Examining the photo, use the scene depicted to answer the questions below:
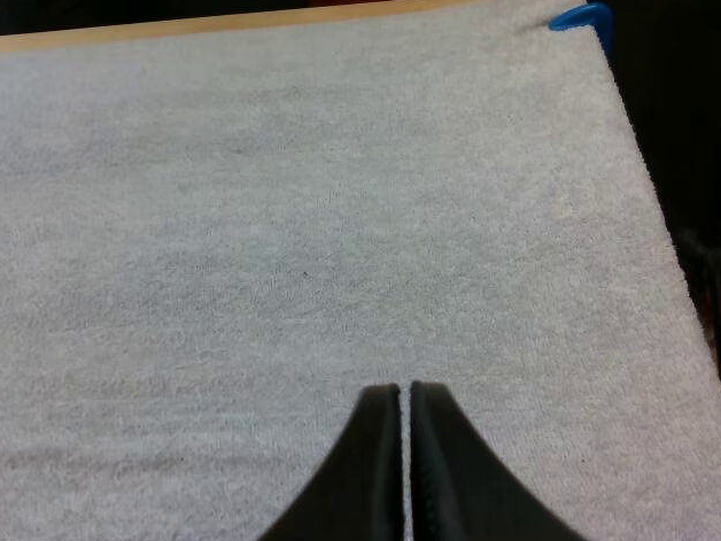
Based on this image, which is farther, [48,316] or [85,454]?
[48,316]

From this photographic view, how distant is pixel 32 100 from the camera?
25.19 inches

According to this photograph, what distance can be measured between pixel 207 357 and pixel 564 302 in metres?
0.210

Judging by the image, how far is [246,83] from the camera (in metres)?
0.622

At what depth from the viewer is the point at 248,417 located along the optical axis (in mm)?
374

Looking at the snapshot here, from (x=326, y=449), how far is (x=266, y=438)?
3.3 cm

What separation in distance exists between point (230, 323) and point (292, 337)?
0.041 m

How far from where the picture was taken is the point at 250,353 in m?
0.406

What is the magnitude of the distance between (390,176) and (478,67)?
158 millimetres

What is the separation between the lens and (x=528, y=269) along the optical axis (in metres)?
0.429

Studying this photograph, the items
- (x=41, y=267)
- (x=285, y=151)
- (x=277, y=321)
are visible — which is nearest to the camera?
(x=277, y=321)

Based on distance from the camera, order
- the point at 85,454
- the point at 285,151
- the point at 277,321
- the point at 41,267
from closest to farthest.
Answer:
the point at 85,454 < the point at 277,321 < the point at 41,267 < the point at 285,151

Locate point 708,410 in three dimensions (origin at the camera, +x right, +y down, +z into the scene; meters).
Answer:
(0.173, 0.070, 0.348)

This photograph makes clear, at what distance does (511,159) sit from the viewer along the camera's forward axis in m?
0.507

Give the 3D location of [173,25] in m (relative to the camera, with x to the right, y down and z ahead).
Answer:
(-0.188, -0.247, 0.717)

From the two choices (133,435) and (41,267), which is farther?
(41,267)

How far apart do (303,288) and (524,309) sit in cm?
13.5

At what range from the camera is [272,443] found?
1.185 feet

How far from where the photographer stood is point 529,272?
16.81 inches

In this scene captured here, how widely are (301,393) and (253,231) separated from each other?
0.144m

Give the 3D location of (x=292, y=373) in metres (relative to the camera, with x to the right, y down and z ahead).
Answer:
(-0.038, 0.058, 0.392)

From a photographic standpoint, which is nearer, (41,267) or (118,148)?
(41,267)

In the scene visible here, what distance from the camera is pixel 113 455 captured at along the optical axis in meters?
0.367
